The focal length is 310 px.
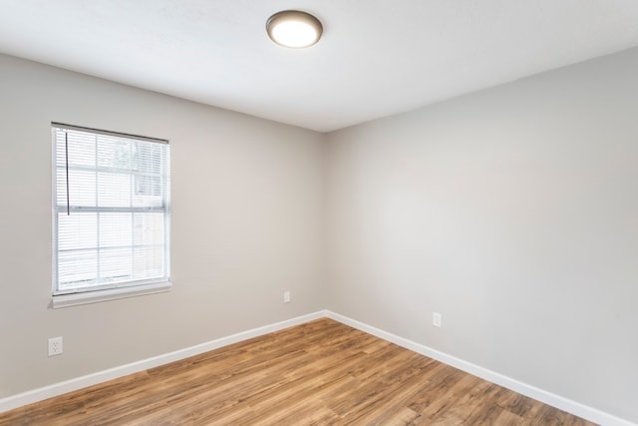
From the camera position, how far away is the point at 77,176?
243 centimetres

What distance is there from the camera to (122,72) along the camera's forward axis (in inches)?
94.3

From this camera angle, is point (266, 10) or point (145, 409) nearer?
point (266, 10)

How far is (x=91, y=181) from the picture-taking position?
2.49m

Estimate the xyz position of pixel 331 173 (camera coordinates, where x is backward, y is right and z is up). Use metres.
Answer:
(-4.12, 0.17, 0.53)

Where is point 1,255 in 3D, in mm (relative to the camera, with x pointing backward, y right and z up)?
(-2135, -2189, -296)

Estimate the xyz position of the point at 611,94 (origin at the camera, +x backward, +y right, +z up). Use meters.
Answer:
(-2.07, 1.95, 0.79)

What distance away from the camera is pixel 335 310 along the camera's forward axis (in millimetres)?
4082

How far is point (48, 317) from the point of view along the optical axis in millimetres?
2299

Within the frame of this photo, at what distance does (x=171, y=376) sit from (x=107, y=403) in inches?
19.0

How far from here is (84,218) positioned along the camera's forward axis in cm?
246

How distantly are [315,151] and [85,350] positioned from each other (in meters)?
3.09

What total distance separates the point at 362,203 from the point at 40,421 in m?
3.27

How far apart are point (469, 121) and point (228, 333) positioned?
3.15 m

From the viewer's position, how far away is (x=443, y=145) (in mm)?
2961

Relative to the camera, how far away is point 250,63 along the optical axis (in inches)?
88.0

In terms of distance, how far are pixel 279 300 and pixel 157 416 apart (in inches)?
69.0

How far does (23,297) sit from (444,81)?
3.56 metres

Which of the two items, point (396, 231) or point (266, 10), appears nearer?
point (266, 10)

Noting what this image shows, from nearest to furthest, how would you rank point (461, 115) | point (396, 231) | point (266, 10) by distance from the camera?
1. point (266, 10)
2. point (461, 115)
3. point (396, 231)

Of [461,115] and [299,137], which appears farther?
[299,137]

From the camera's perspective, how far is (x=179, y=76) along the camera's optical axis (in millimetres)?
2457

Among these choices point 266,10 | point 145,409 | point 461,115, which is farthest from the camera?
point 461,115
